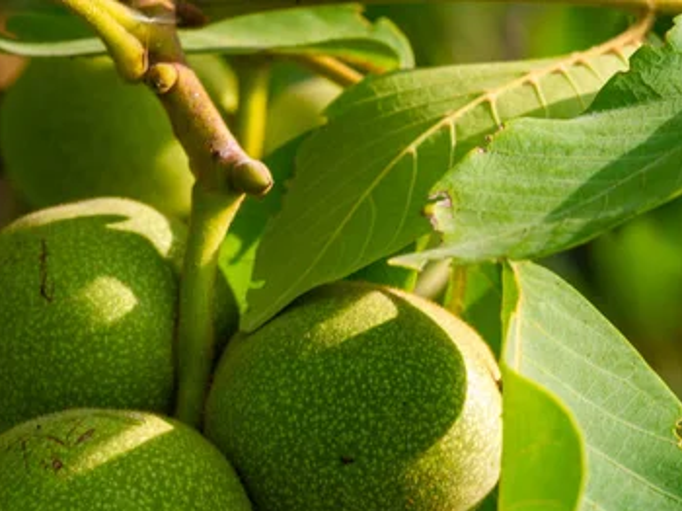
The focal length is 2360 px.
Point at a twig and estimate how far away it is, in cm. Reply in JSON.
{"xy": [199, 299], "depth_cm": 36.0}
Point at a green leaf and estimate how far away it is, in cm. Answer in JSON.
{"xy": [400, 162], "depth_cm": 35.4}
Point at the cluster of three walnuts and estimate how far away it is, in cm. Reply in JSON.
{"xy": [168, 492], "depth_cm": 33.5}
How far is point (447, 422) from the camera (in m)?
0.340
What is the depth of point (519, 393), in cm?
31.2
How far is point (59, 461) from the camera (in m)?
0.334
